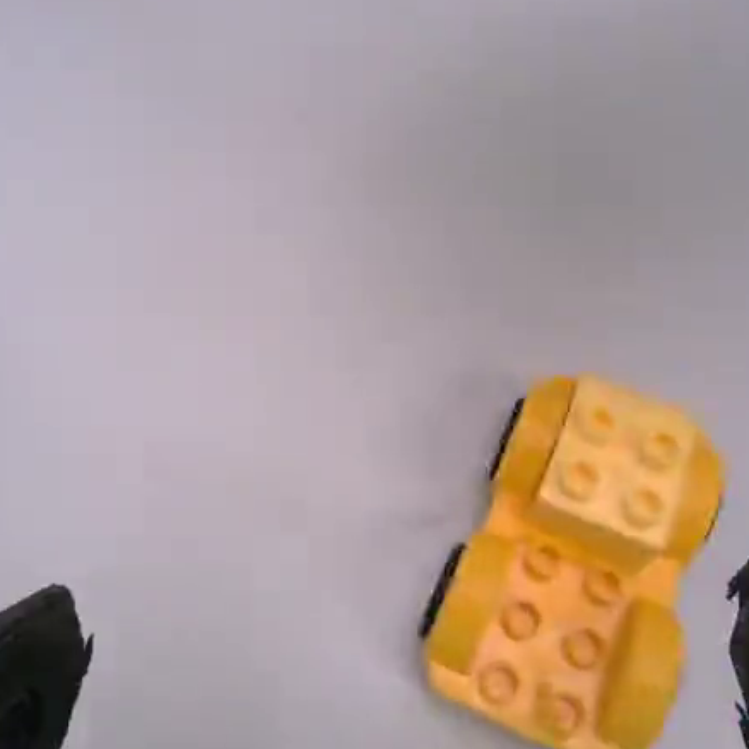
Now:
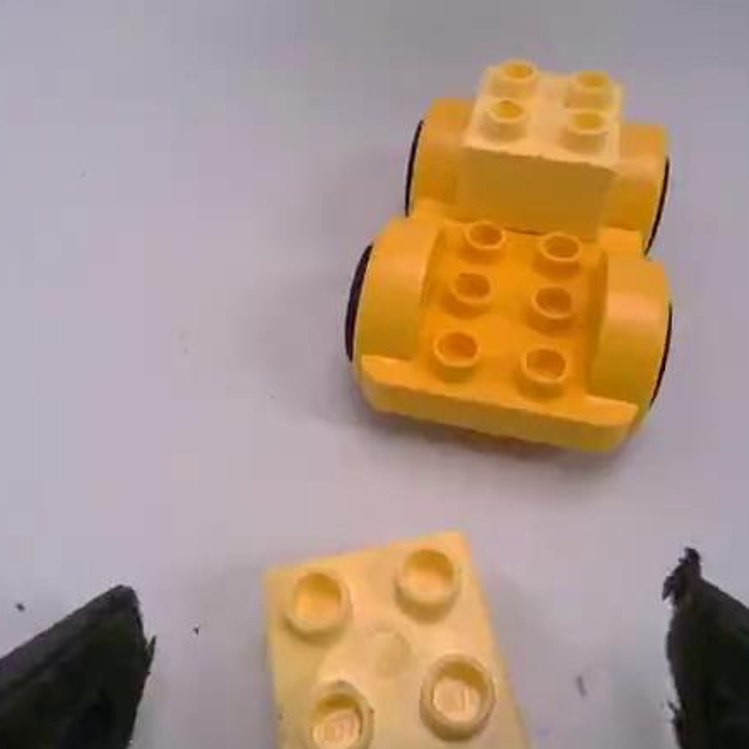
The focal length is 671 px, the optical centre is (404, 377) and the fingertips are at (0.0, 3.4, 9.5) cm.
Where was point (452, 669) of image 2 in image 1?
out of view
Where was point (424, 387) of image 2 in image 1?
[471, 703]
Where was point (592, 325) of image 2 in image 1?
[614, 673]
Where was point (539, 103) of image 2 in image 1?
[613, 458]
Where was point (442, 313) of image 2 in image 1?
[497, 634]
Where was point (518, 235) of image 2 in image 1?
[574, 563]
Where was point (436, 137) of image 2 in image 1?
[530, 437]
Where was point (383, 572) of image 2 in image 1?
out of view
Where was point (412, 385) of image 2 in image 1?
[463, 699]
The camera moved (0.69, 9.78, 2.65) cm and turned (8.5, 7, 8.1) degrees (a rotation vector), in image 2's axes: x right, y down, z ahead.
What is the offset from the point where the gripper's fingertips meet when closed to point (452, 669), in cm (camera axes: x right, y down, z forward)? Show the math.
Match in image 1: out of view, so can't triangulate
Estimated depth ≈ 9.2 cm
Right of the camera = (x - centre x) * depth / focal length = (452 - 404) * 9.2 / 671 = 0.7 cm
Down from the camera = (y - centre y) * depth / focal length = (669 - 377) * 9.2 / 671 = 4.0 cm
Offset = (right, down, depth) - fingertips = (0.7, 4.0, 9.2) - (0.0, 3.4, 9.5) = (0.7, 0.6, -0.3) cm
Between the fingers? yes
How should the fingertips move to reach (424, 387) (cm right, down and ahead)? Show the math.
Match in image 1: (471, 703)
Lens distortion: small
With the camera's turn undone = (471, 703) rotated by (-8.5, -7, -8.1) degrees = (447, 824)
Parallax in y = 824 - 387 = 437 px
Pixels from centre = 824 - 377 = 447 px
Depth = (focal length * move down - pixels from centre * move ahead) / parallax = (671 * 9.78 - 447 * 2.65) / 437 = (6562.38 - 1184.55) / 437 = 5377.83 / 437 = 12.3 cm
Right of the camera = (x - centre x) * depth / focal length = (424 - 404) * 12.3 / 671 = 0.4 cm
Down from the camera = (y - centre y) * depth / focal length = (387 - 377) * 12.3 / 671 = 0.2 cm
Offset = (right, down, depth) - fingertips = (0.4, 0.2, 12.3) - (0.0, 3.4, 9.5) = (0.4, -3.2, 2.8) cm
Between the fingers? no
